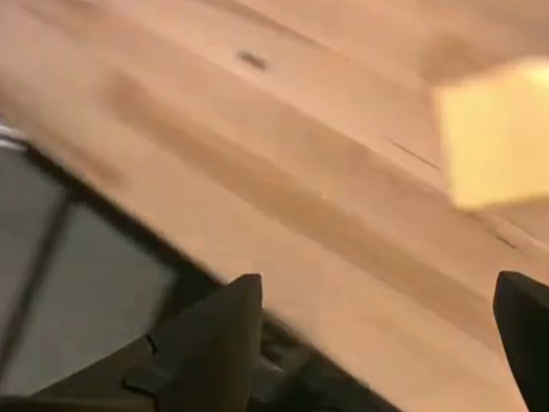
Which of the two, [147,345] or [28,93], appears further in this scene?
[28,93]

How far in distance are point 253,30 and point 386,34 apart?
10.2 centimetres

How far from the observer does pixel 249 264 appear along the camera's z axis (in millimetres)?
370

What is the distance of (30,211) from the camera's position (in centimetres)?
48.7

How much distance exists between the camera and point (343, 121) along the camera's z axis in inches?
13.05

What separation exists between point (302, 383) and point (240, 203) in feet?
0.456

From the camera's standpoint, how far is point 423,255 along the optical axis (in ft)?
1.008

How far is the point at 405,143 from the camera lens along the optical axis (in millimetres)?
311

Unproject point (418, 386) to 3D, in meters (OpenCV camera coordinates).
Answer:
(0.097, 0.122, 0.310)

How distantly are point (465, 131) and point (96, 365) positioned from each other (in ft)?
0.906

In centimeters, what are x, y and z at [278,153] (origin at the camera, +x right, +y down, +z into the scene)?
(0.4, -3.8, 35.5)

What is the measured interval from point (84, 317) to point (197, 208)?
16.0cm

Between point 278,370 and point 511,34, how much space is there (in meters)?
0.264

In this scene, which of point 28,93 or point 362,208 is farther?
point 28,93

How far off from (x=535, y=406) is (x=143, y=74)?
39.2 centimetres

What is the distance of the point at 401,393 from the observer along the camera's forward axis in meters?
0.317

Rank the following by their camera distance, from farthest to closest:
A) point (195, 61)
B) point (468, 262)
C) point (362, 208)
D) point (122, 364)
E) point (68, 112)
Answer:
point (68, 112) > point (195, 61) > point (362, 208) > point (468, 262) > point (122, 364)

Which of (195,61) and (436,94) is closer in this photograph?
(436,94)

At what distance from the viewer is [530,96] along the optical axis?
0.274 metres

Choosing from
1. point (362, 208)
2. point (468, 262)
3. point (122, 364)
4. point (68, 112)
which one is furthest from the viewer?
point (68, 112)

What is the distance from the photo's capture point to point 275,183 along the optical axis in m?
0.357

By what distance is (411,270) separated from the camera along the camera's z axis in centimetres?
31.1

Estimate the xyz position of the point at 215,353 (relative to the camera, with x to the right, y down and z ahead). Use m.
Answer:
(-0.009, 0.023, 0.076)
